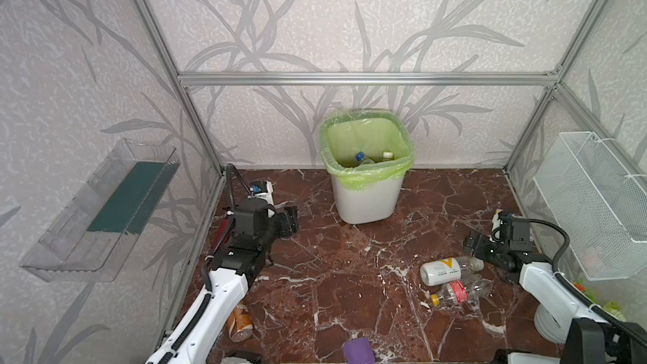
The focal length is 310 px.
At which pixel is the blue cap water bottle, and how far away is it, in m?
(361, 156), 1.060 m
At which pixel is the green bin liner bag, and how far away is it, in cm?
(363, 149), 108.1 cm
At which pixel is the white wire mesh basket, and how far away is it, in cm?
(623, 239), 61.9 cm
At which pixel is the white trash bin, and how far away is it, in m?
(376, 202), 1.058 m
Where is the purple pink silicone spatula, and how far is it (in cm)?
(360, 355), 78.8 cm
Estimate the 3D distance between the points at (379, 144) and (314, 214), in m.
0.338
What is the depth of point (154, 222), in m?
0.909
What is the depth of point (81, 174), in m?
0.652
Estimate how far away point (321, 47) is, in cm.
92.2
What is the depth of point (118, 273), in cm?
59.3
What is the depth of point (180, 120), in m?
1.023
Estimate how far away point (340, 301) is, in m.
0.896
